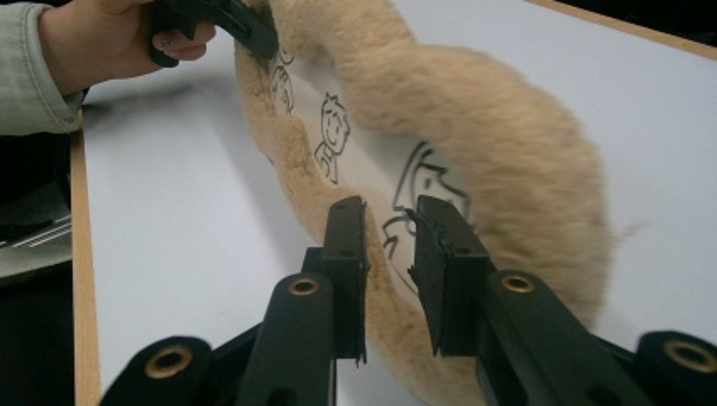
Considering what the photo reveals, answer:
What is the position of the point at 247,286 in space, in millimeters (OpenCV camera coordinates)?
(-61, 46, 206)

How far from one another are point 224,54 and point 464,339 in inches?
16.62

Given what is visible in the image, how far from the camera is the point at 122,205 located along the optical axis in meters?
0.259

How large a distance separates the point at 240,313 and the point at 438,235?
0.478ft

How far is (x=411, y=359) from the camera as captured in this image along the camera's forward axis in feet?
0.424

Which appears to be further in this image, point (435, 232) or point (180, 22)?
point (180, 22)

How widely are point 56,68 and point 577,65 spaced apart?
17.92 inches

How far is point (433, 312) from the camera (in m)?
0.085

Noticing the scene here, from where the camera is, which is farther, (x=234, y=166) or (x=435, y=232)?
(x=234, y=166)

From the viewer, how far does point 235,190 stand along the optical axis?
26.1 centimetres

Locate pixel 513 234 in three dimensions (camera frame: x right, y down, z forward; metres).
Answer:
(0.040, 0.008, 0.093)

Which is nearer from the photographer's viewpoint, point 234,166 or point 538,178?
point 538,178

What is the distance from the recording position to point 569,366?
0.053 m

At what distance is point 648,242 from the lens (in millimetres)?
205

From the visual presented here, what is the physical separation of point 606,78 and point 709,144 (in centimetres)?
9.9

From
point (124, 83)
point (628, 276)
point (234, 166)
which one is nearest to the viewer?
point (628, 276)

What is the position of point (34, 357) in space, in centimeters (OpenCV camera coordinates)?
(-21.2, 10.1, 24.0)

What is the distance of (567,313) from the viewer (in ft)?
0.208

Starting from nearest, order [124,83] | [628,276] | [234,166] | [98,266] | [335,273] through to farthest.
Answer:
[335,273], [628,276], [98,266], [234,166], [124,83]

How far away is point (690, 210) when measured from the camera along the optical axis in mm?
218

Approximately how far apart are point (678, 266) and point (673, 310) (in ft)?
0.098

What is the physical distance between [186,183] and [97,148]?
4.19 inches

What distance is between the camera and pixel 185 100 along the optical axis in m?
0.349
